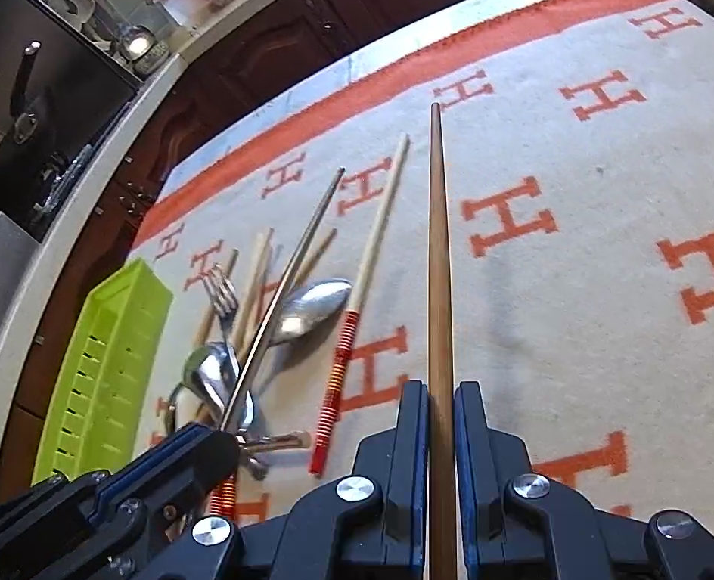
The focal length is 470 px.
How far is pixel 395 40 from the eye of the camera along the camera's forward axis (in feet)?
1.580

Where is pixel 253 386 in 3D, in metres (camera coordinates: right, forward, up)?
(-0.065, 0.278, -0.059)

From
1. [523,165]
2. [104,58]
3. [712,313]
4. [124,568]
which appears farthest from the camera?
[104,58]

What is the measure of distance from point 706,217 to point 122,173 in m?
0.818

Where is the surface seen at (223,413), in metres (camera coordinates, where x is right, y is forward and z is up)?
(-0.078, 0.251, -0.069)

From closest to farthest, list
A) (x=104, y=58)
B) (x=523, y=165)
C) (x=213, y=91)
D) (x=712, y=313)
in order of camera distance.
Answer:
(x=712, y=313) < (x=523, y=165) < (x=104, y=58) < (x=213, y=91)

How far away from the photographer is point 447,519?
103mm

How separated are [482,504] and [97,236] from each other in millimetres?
729

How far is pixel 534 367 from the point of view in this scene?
0.182 metres

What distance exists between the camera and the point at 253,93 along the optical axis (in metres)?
1.008

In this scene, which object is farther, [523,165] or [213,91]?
[213,91]

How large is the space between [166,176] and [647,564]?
0.919m

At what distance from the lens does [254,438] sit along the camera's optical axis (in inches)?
9.72

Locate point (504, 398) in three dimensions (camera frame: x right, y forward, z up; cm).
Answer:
(6.1, 18.3, -4.6)

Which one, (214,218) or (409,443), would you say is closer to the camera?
(409,443)

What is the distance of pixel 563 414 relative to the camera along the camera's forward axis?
0.164 meters

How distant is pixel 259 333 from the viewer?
0.275 metres

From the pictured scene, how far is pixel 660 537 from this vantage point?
5.6 cm

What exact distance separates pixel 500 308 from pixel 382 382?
6.8 centimetres

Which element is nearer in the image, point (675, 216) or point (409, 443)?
point (409, 443)

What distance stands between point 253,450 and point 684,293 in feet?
0.728

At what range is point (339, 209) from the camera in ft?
1.080
